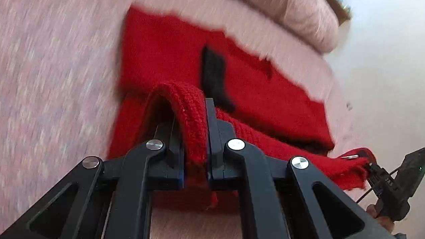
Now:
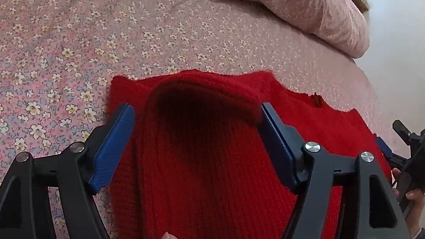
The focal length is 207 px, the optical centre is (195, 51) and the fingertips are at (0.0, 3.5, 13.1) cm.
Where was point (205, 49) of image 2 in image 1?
[183, 12]
